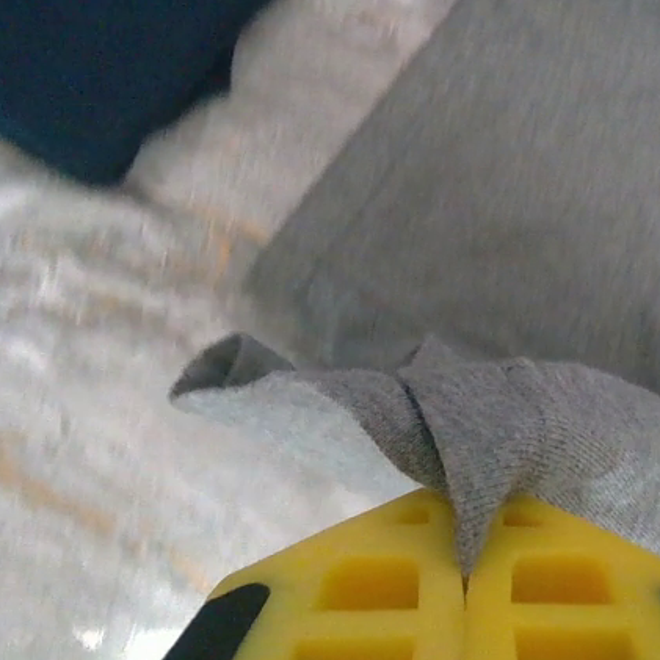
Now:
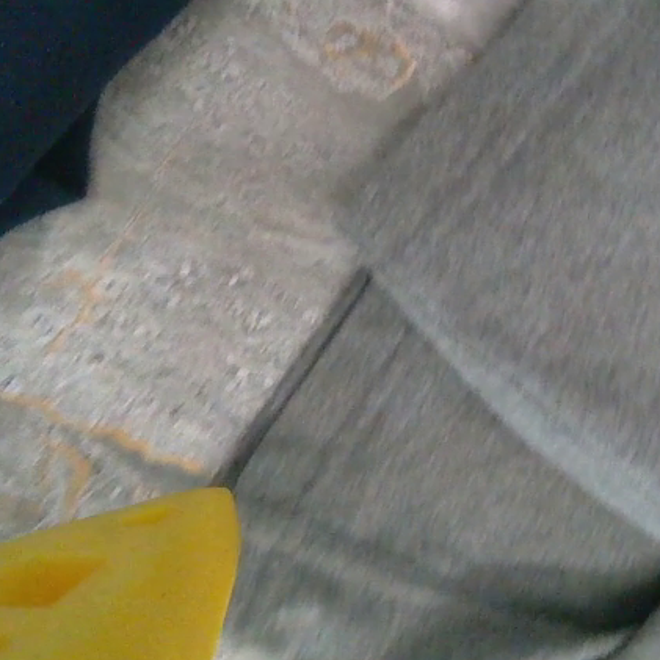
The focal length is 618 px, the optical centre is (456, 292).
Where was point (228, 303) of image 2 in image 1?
[301, 152]
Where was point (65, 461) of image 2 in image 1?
[216, 240]
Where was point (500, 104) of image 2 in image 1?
[441, 45]
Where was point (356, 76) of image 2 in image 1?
[362, 33]
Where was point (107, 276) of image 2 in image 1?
[239, 138]
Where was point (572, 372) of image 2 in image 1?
[505, 196]
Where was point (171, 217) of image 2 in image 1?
[271, 106]
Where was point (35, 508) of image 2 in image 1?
[200, 268]
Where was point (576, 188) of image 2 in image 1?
[490, 89]
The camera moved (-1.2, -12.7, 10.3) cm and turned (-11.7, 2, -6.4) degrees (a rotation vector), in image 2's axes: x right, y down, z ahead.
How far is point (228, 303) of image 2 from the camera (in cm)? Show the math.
Same point in image 1: (301, 152)
Lens distortion: small
With the camera's turn undone = (301, 152) rotated by (11.7, -2, 6.4) degrees = (291, -11)
Shift in y = -11 - 303 = -314 px
Pixels from centre = -11 - 292 = -303 px
Depth = (focal length · move down - pixels from centre · move ahead) / shift = (618 · (-12.7) - (-303) · 10.3) / (-314) = (-7848.6 - (-3120.9)) / (-314) = -4727.7 / (-314) = 15.1 cm
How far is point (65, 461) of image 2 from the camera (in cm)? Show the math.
Same point in image 1: (216, 240)
Lens distortion: small
With the camera's turn undone = (216, 240) rotated by (11.7, -2, 6.4) degrees = (195, 77)
Shift in y = 77 - 461 = -384 px
Pixels from centre = 77 - 292 = -215 px
Depth = (focal length · move down - pixels from centre · move ahead) / shift = (618 · (-12.7) - (-215) · 10.3) / (-384) = (-7848.6 - (-2214.5)) / (-384) = -5634.1 / (-384) = 14.7 cm
